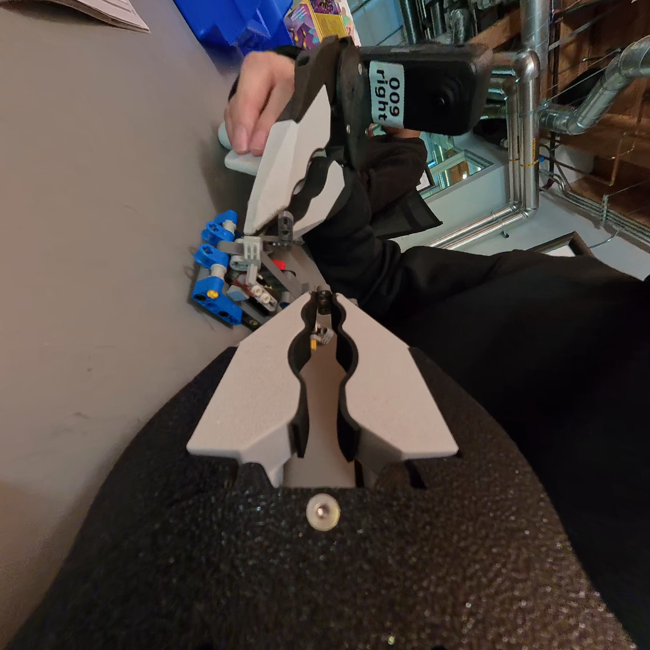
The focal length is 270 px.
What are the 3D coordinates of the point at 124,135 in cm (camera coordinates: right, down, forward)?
(-10.3, -9.7, 14.0)

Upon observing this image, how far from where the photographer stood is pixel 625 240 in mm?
2720

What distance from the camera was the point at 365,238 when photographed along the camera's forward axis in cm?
35.9

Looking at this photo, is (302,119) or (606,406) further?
(606,406)

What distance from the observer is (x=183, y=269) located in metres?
0.142

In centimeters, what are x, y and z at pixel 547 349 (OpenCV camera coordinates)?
(19.7, 2.2, 24.1)

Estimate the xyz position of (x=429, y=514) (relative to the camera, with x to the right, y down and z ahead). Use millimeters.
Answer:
(19, 35, 50)

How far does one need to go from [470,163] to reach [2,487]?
5.471 metres

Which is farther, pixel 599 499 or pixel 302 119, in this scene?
pixel 599 499

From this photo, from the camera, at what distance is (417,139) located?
98.5cm

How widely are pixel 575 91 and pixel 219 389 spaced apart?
4.537m

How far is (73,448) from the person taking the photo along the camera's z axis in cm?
7.7

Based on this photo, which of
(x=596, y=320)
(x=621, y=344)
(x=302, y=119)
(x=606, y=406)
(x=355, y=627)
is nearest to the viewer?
(x=355, y=627)

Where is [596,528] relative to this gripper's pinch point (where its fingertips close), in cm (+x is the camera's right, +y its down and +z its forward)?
(17.2, 14.4, 2.1)

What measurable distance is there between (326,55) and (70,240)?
0.167 m

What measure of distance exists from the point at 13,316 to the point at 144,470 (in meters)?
0.061

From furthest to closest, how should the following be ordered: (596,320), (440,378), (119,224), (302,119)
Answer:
1. (596,320)
2. (302,119)
3. (119,224)
4. (440,378)

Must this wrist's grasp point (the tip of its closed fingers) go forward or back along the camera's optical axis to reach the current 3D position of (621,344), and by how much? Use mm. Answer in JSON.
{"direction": "forward", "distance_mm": 76}

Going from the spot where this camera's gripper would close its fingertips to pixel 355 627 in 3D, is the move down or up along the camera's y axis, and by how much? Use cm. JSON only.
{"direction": "down", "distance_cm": 5.7}

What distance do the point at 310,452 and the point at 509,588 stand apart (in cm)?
15.5

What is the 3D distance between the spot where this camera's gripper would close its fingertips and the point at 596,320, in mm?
269

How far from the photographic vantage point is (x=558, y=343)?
0.826 feet

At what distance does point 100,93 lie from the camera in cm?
13.5

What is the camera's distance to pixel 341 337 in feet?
0.338

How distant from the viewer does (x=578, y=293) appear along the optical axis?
28.4cm

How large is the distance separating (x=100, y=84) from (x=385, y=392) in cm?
20.1

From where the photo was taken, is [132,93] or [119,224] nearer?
[119,224]
